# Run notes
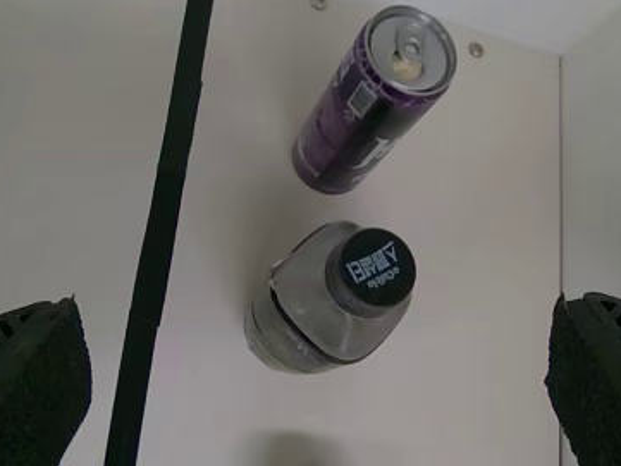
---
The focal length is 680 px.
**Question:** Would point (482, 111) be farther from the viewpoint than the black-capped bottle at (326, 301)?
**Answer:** yes

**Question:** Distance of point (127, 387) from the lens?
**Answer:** 42.1 cm

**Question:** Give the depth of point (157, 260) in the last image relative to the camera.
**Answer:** 44.9 cm

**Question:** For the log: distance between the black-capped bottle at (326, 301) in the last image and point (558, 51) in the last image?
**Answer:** 39.5 cm

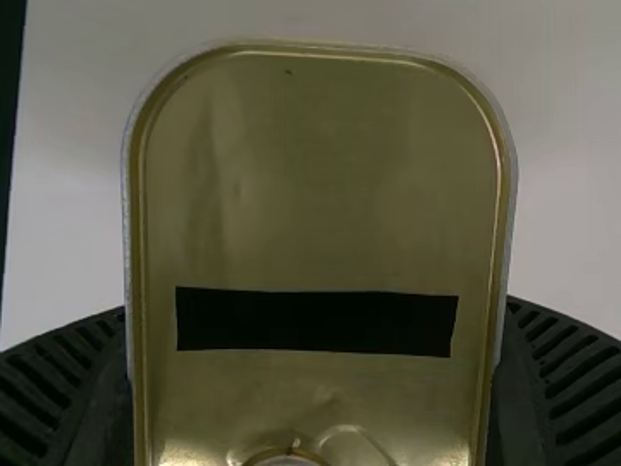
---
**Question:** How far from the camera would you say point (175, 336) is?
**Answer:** 9.8 cm

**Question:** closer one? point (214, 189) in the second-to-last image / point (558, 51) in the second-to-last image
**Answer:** point (214, 189) in the second-to-last image

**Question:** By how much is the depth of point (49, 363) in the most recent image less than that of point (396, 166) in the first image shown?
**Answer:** 41.8 cm

